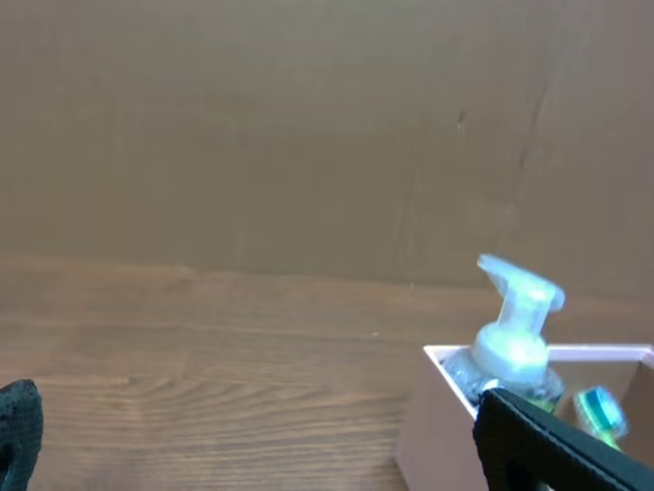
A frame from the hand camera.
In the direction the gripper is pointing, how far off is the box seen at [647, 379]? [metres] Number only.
0.181
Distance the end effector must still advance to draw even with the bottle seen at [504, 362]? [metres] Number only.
0.142
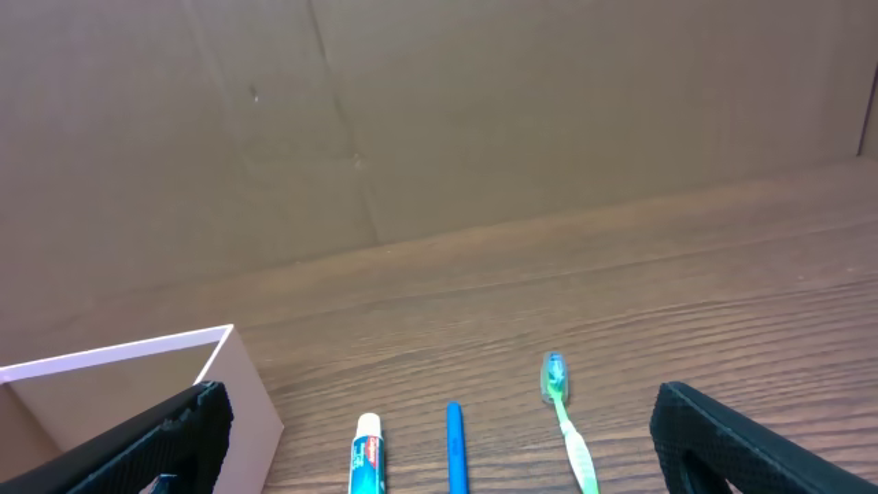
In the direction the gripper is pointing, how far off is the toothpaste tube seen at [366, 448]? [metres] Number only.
0.141
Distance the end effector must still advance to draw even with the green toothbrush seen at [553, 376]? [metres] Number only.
0.185
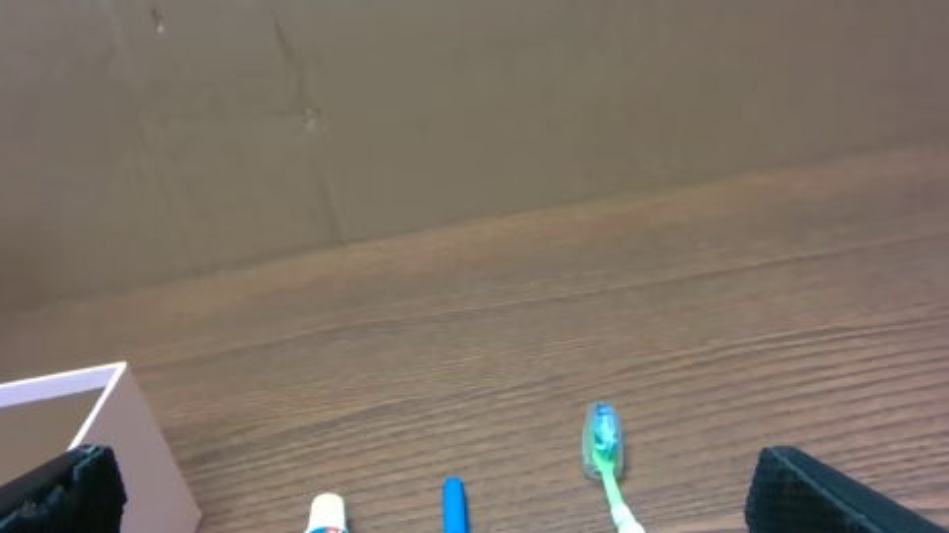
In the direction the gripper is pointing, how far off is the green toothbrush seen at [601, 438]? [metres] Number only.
0.184
